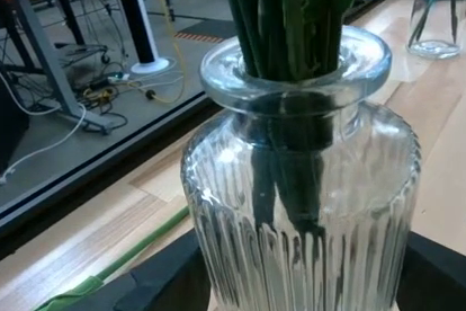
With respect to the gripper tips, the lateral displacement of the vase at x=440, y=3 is 17.1cm right.
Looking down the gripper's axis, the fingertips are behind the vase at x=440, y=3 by 32.4cm.
